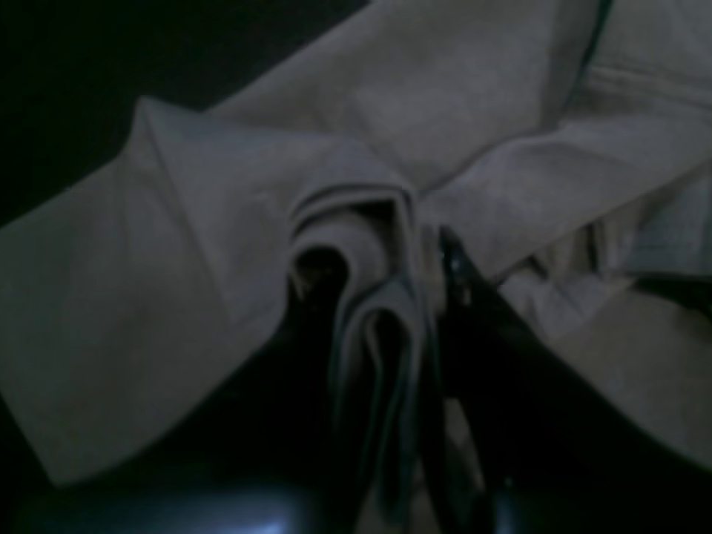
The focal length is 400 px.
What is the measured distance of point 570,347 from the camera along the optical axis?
0.410 feet

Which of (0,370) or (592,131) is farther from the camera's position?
(0,370)

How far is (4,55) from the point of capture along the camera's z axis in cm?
16.3

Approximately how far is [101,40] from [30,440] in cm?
16.5

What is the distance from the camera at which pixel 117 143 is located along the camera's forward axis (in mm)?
155

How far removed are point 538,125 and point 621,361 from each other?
0.083 meters

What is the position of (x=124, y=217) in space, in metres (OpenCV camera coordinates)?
(-0.082, -0.018, 0.157)

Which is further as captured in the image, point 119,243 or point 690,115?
point 119,243

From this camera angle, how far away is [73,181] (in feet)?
0.537

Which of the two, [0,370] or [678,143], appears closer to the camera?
[678,143]

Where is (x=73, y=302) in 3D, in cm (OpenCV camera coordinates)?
(-10.6, 1.3, 16.8)

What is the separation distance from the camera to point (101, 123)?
0.514ft

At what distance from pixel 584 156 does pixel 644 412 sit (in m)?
0.090

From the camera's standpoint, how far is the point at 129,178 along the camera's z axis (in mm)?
154

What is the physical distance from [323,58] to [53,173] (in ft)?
0.366

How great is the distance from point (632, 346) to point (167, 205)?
0.549 ft

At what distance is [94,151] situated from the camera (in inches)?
6.25

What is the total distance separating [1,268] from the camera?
17.8 centimetres

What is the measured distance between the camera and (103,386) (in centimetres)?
17.0

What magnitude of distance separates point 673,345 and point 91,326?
21.2 cm

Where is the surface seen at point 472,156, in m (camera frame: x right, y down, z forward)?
(0.038, -0.035, 0.126)
